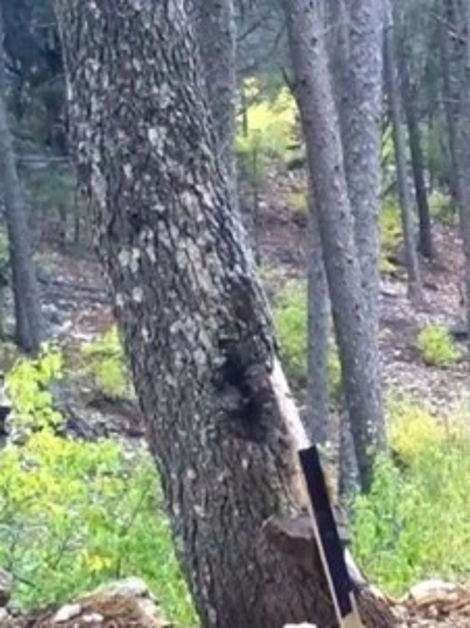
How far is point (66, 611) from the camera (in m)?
7.445
